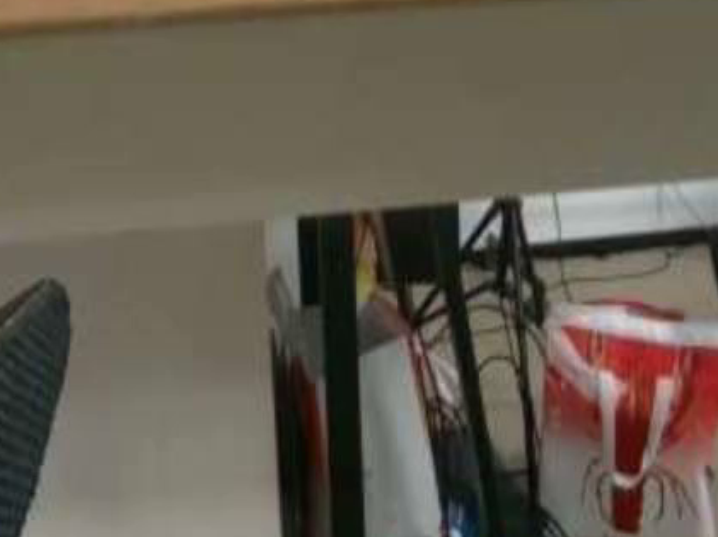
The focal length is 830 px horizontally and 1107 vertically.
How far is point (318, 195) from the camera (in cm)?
24.1
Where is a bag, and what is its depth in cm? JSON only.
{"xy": [636, 379], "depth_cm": 134.3}
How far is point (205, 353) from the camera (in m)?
0.847
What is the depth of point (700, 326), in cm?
134.7
